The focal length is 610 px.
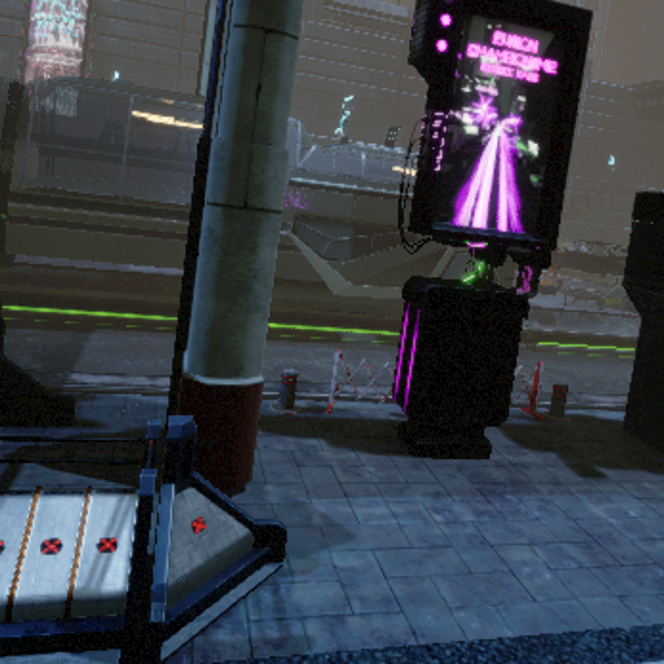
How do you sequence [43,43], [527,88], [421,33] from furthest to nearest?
1. [43,43]
2. [527,88]
3. [421,33]

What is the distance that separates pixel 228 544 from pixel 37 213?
1202 centimetres

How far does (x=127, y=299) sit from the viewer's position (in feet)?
54.1

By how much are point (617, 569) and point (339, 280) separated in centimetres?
1135

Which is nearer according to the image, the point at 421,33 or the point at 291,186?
the point at 421,33

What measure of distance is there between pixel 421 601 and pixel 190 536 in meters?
2.01

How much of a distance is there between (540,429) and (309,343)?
849cm

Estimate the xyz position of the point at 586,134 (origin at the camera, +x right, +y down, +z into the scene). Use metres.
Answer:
(15.99, -12.44, 36.27)

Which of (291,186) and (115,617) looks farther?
(291,186)

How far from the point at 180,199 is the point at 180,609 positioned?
11874 millimetres

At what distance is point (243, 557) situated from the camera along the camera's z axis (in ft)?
18.2

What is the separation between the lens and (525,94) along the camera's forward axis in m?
7.49

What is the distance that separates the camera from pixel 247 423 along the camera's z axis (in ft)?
21.8

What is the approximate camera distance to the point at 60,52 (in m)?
28.8

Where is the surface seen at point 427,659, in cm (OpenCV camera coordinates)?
(72, 234, 495)

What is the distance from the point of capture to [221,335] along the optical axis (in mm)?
6273

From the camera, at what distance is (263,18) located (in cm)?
557

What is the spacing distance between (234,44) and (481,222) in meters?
3.88

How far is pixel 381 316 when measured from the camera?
18397 millimetres

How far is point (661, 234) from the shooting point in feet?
28.9

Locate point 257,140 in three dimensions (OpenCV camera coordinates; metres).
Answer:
(-0.74, -1.93, 5.88)

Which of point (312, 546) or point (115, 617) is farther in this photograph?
point (312, 546)

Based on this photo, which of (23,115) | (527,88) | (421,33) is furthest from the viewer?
(23,115)
